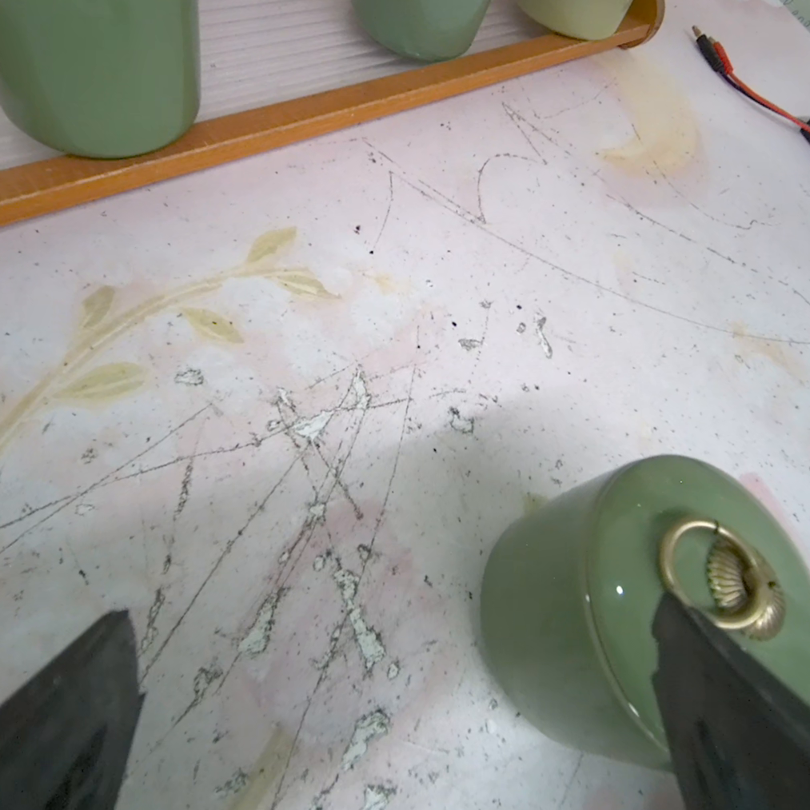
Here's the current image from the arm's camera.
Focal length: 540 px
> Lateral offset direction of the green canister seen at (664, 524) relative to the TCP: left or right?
Right.
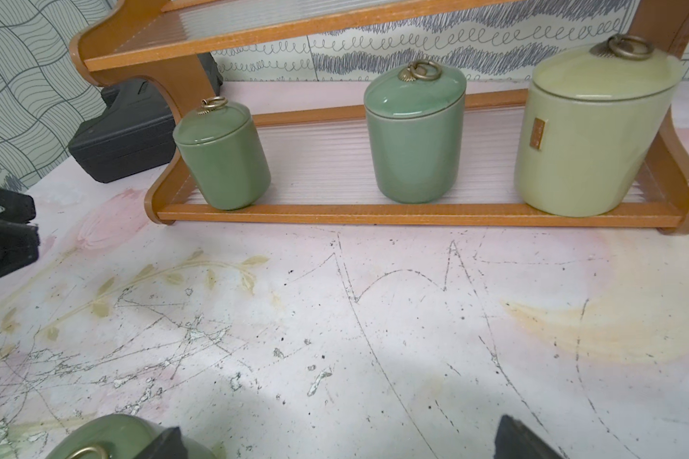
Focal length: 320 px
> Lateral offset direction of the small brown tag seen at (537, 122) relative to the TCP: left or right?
Right.
